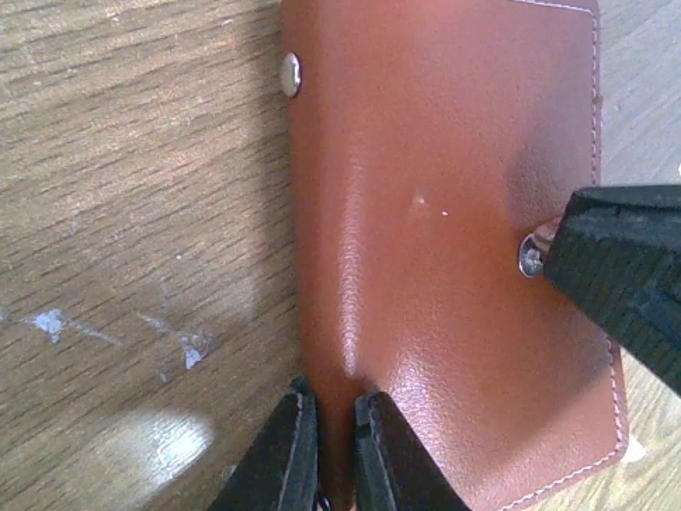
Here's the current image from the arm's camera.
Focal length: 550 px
What distance is the card holder at (434, 170) from the camera at?
0.09 m

What's the depth of point (38, 388) in this frame?
0.08 m

Give me the depth of point (32, 285).
0.07 m

More than 0.08 m between the camera and point (295, 343)?
Yes

What's the camera's distance to point (254, 288)?
0.09 m

What's the camera's distance to point (80, 263)?
0.08 m

Looking at this photo, what's the depth of point (382, 324)?
0.09 m

camera to point (69, 427) distance pls
0.08 m

